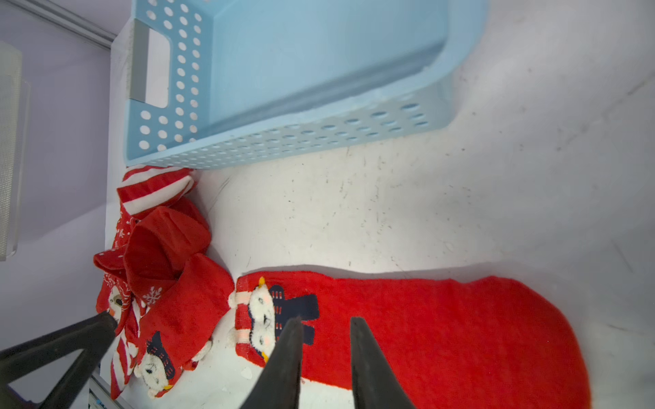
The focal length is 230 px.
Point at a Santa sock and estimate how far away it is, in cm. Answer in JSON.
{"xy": [478, 344], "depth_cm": 12.8}
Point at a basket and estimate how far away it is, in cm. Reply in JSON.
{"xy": [294, 77], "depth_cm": 21.8}
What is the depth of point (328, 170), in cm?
19.6
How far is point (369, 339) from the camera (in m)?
0.08
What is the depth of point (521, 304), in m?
0.12
